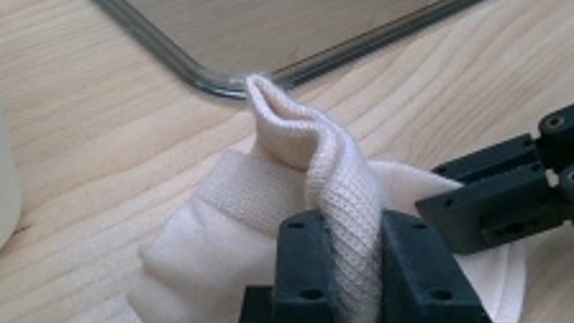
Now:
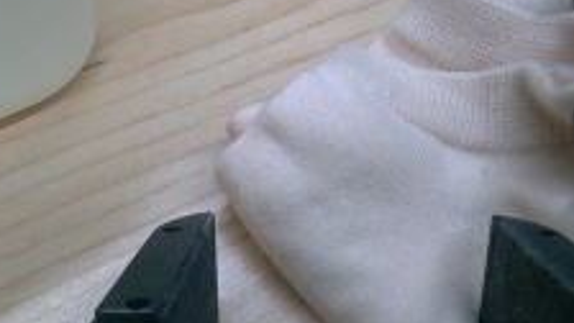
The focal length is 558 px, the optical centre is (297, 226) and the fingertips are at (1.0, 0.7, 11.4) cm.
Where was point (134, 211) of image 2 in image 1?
out of view
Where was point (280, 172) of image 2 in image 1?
[167, 304]
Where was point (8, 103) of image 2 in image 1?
out of view
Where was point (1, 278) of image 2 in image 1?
out of view
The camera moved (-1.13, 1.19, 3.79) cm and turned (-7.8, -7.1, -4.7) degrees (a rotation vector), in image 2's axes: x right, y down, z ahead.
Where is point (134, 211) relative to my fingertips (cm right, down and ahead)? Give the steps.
In image 1: out of view, so can't triangulate
Depth ≈ 12.2 cm
Right of the camera = (x − centre x) × depth ÷ focal length = (134 − 297) × 12.2 ÷ 558 = -3.6 cm
Down from the camera = (y − centre y) × depth ÷ focal length = (211 − 226) × 12.2 ÷ 558 = -0.3 cm
From the fingertips = (right, down, depth) − fingertips = (-3.6, -0.3, 12.2) − (1.0, 0.7, 11.4) = (-4.6, -1.0, 0.8) cm
Between the fingers? maybe
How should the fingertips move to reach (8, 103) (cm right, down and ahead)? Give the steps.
In image 1: out of view, so can't triangulate
Depth ≈ 12.3 cm
Right of the camera = (x − centre x) × depth ÷ focal length = (8 − 297) × 12.3 ÷ 558 = -6.4 cm
Down from the camera = (y − centre y) × depth ÷ focal length = (103 − 226) × 12.3 ÷ 558 = -2.7 cm
From the fingertips = (right, down, depth) − fingertips = (-6.4, -2.7, 12.3) − (1.0, 0.7, 11.4) = (-7.4, -3.4, 0.9) cm
Between the fingers? no
